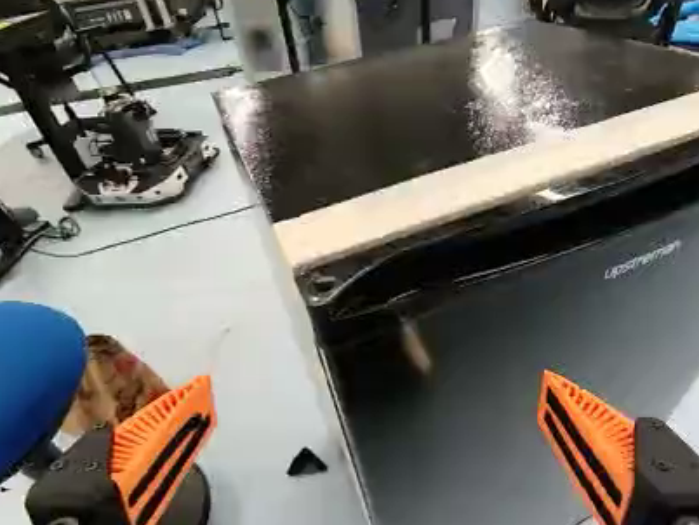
Any idea how far the pale strip at pixel (531, 174) is from the spot at pixel (176, 56)?
A) 5.20 metres
B) 8.71 metres
C) 3.10 metres
D) 14.59 metres
A
Any idea how far the spot at pixel (49, 13) is from the spot at pixel (694, 183)?
A) 1.10 metres
B) 2.16 metres
C) 0.56 metres
D) 4.23 metres
B
Any idea how far the spot at pixel (350, 294) is from the spot at pixel (56, 86)?
A) 2.67 metres
B) 5.59 metres
C) 11.70 metres
A
Any idea how far the spot at pixel (143, 327) is from the spot at pixel (287, 437)?
A) 1.39 metres
B) 0.70 metres
B
For this image, determine the depth of the pale strip at pixel (531, 174).
A) 0.14 metres
B) 0.26 metres
B
Depth of the spot at pixel (56, 86) from the viewer?
A) 6.47 metres
B) 3.81 metres
C) 2.25 metres
C
